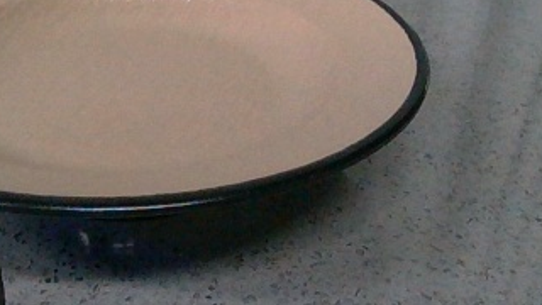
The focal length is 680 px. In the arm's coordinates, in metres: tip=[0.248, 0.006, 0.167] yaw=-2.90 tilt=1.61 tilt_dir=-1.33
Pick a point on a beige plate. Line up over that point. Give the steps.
Beige plate: at (100, 82)
Going straight down, the gripper lands: below the picture
Offset right in the picture ≈ -0.055 m
Offset up in the picture ≈ 0.190 m
Picture right, in the arm's axes = (cos(yaw), sin(yaw)) = (cos(-2.90), sin(-2.90)) = (-0.971, -0.239)
Picture up, in the arm's axes = (-sin(yaw), cos(yaw)) = (0.239, -0.971)
Move = offset right × picture right + offset up × picture up = -0.055 × (-0.971, -0.239) + 0.190 × (0.239, -0.971) = (0.099, -0.171) m
New position = tip + move = (0.248, 0.006) + (0.099, -0.171) = (0.347, -0.165) m
Distance to move = √(0.099² + (-0.171)²) = 0.198 m
Already lined up (within 0.02 m)? 0.198 ≥ 0.02, so no
